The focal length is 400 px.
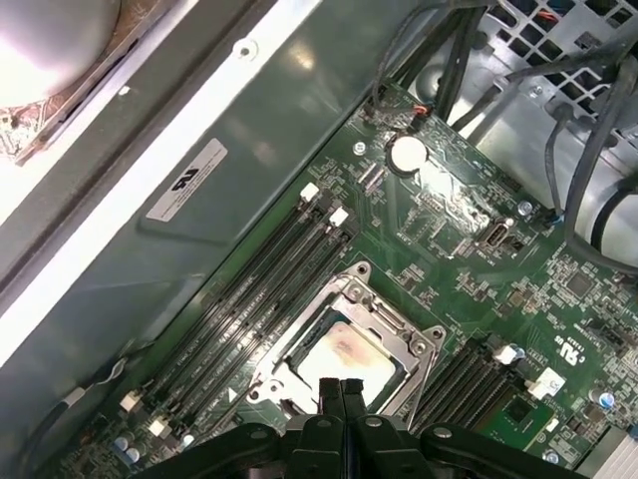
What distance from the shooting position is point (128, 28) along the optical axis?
25.0 centimetres

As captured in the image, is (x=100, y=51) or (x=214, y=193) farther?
(x=100, y=51)

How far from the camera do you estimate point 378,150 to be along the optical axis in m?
0.229

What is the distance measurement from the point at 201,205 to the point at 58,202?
0.213ft

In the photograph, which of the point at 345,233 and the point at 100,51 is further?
the point at 100,51

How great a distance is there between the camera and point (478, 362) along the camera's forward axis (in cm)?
21.9

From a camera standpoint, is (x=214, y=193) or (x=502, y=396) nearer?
(x=214, y=193)

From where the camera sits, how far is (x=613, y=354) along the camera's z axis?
222 millimetres

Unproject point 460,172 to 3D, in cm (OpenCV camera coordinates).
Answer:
(8.3, -4.1, 22.8)

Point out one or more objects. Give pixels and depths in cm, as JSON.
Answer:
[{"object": "white label", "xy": [187, 179], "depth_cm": 11.7}]

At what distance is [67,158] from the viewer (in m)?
0.078

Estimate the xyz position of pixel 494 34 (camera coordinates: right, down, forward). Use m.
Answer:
(0.107, -0.125, 0.234)

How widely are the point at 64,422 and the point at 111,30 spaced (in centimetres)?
22.9

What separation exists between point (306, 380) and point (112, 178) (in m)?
0.167

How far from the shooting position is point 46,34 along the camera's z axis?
0.232 m

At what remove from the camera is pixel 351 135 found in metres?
0.229

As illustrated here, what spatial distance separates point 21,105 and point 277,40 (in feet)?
0.826

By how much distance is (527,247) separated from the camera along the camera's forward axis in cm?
22.5
